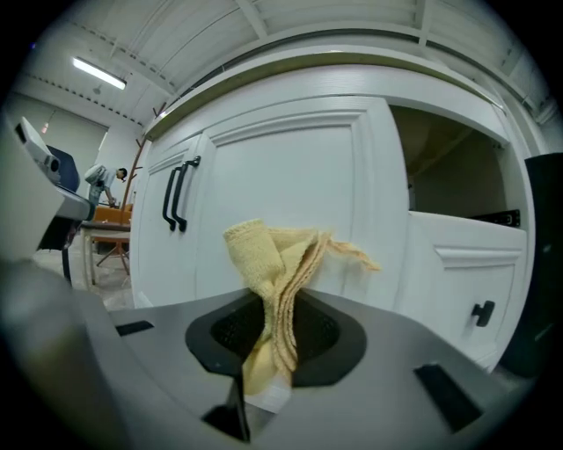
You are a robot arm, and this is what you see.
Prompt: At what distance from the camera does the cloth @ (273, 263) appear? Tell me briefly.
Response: Depth: 9.3 cm.

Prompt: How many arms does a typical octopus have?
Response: Eight arms

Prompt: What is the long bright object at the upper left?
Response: It is a lit ceiling light.

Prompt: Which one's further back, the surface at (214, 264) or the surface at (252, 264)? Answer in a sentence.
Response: The surface at (214, 264) is farther.

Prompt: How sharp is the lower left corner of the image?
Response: The lower left corner looks blurry.

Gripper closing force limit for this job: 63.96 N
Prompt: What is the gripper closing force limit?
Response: The gripper closing force limit is 63.96 N.

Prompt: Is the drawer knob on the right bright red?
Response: No, it's black.

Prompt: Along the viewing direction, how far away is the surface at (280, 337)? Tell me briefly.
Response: Depth: 8.6 cm.

